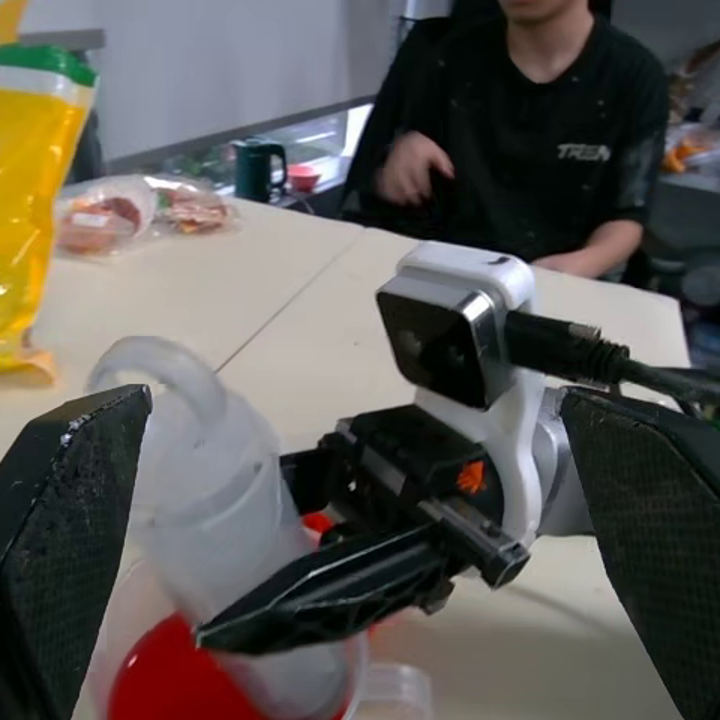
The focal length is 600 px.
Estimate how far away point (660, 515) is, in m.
0.073
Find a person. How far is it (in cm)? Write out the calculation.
Position in the image: (539, 119)
Edge pixels: (379, 90), (661, 156)
Span in pixels = √((661 - 379)² + (156 - 90)²) = 290 px
True span ≈ 46.3 cm
Distance from the camera = focal length · true span / span in pixels = 600 · 46.3 / 290 = 95.8 cm
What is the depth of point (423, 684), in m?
0.204
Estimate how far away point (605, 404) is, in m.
0.087
